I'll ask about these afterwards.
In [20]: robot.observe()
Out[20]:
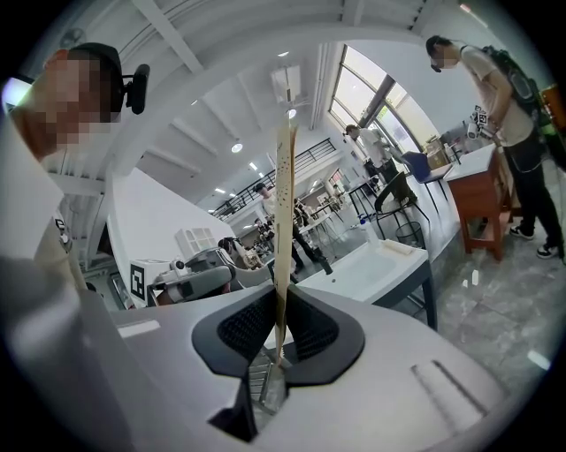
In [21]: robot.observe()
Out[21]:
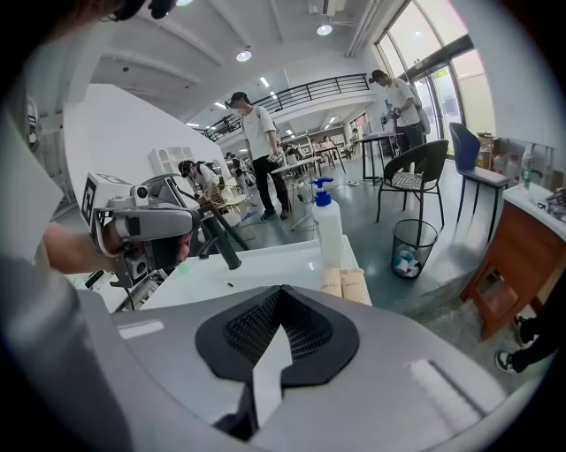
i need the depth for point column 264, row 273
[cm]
Approximately 35cm.
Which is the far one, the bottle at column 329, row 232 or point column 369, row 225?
Point column 369, row 225.
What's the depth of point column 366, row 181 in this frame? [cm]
Approximately 202cm.
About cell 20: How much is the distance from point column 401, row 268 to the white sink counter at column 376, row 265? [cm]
Approximately 15cm.
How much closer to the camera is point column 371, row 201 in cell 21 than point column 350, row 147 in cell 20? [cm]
362cm.
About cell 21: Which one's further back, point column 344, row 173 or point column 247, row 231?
Point column 344, row 173.
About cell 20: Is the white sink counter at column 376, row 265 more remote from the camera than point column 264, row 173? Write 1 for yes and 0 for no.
0
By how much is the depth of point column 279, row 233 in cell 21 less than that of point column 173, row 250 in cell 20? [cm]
73cm.
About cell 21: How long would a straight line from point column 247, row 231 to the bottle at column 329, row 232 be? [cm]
Approximately 167cm.
